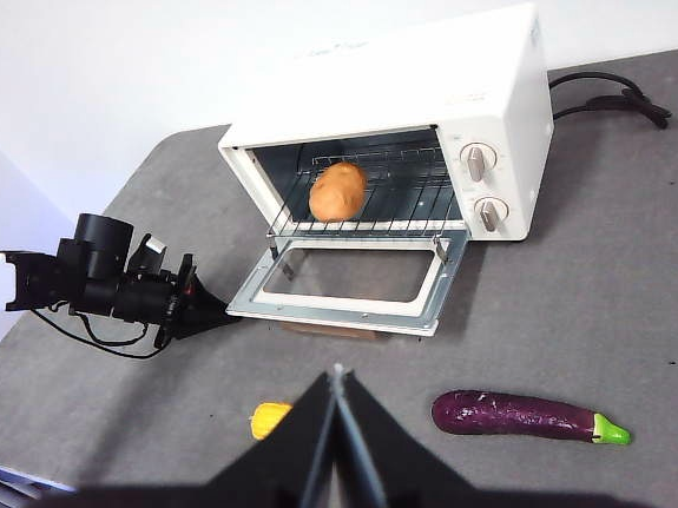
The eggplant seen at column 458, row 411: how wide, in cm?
~3.2cm.
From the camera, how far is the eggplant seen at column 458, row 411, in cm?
~50.3cm.
